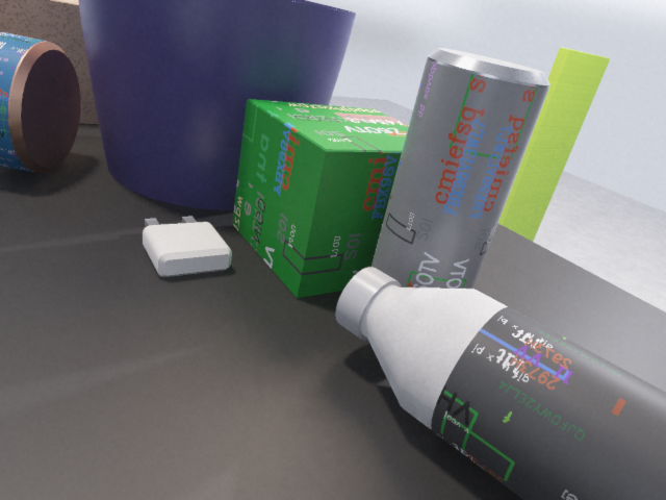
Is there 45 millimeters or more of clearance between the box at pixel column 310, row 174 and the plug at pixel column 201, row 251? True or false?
False
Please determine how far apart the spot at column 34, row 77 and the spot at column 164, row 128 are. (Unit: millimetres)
82
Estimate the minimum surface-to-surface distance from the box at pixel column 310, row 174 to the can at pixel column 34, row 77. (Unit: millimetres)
129
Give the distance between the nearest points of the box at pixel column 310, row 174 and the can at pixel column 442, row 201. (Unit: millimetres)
5
